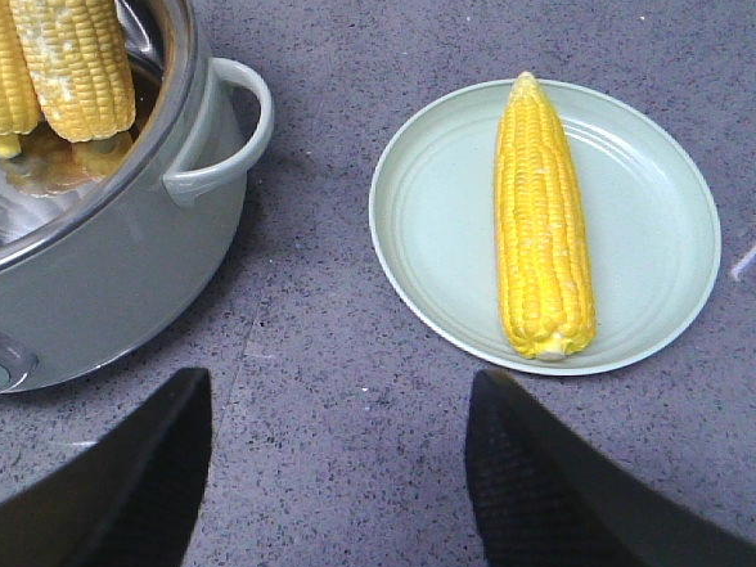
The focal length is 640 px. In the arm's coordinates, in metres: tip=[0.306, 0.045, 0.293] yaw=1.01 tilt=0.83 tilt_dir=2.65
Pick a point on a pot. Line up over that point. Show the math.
Pot: at (54, 283)
Going straight down, the gripper lands at: (370, 511)
Error right in the image ≈ -0.129 m
Error up in the image ≈ 0.079 m
Image right, in the arm's axes = (cos(yaw), sin(yaw)) = (cos(1.01), sin(1.01)) = (0.532, 0.847)
Image up, in the arm's axes = (-sin(yaw), cos(yaw)) = (-0.847, 0.532)
Move = error right × image right + error up × image up = -0.129 × (0.532, 0.847) + 0.079 × (-0.847, 0.532) = (-0.136, -0.067) m
New position = tip + move = (0.306, 0.045) + (-0.136, -0.067) = (0.170, -0.022) m
Length of the move = √((-0.136)² + (-0.067)²) = 0.152 m
Lined up to begin with (within 0.02 m)? 0.152 ≥ 0.02, so no
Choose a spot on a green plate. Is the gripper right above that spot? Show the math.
Green plate: at (655, 238)
Going straight down, the gripper lands at: (370, 511)
Error right in the image ≈ 0.167 m
Error up in the image ≈ 0.148 m
Image right, in the arm's axes = (cos(yaw), sin(yaw)) = (cos(1.01), sin(1.01)) = (0.532, 0.847)
Image up, in the arm's axes = (-sin(yaw), cos(yaw)) = (-0.847, 0.532)
Move = error right × image right + error up × image up = 0.167 × (0.532, 0.847) + 0.148 × (-0.847, 0.532) = (-0.037, 0.220) m
New position = tip + move = (0.306, 0.045) + (-0.037, 0.220) = (0.269, 0.265) m
Length of the move = √((-0.037)² + 0.220²) = 0.223 m
Lined up (within 0.02 m)? 0.223 ≥ 0.02, so no
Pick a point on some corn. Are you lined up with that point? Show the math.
Corn: at (545, 289)
Going straight down, the gripper lands at: (370, 511)
Error right in the image ≈ 0.090 m
Error up in the image ≈ 0.100 m
Image right, in the arm's axes = (cos(yaw), sin(yaw)) = (cos(1.01), sin(1.01)) = (0.532, 0.847)
Image up, in the arm's axes = (-sin(yaw), cos(yaw)) = (-0.847, 0.532)
Move = error right × image right + error up × image up = 0.090 × (0.532, 0.847) + 0.100 × (-0.847, 0.532) = (-0.037, 0.129) m
New position = tip + move = (0.306, 0.045) + (-0.037, 0.129) = (0.269, 0.174) m
Length of the move = √((-0.037)² + 0.129²) = 0.134 m
Lined up (within 0.02 m)? 0.134 ≥ 0.02, so no
